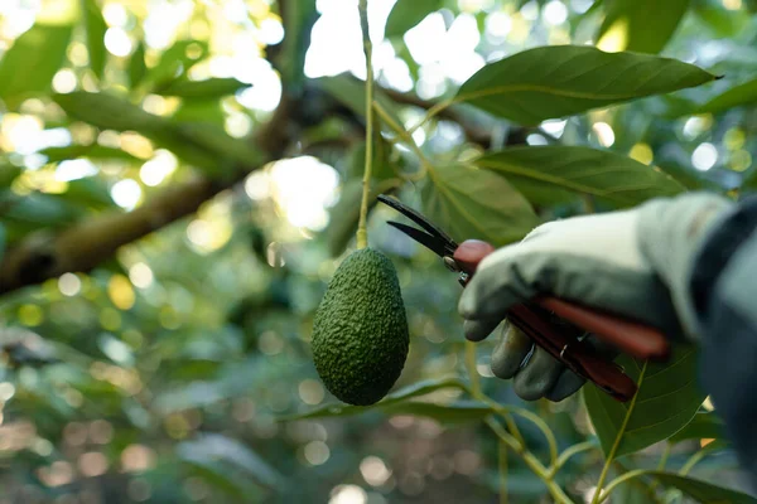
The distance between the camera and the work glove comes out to 0.542 m.
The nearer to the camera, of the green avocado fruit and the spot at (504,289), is the spot at (504,289).
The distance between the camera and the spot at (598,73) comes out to 0.791 m.
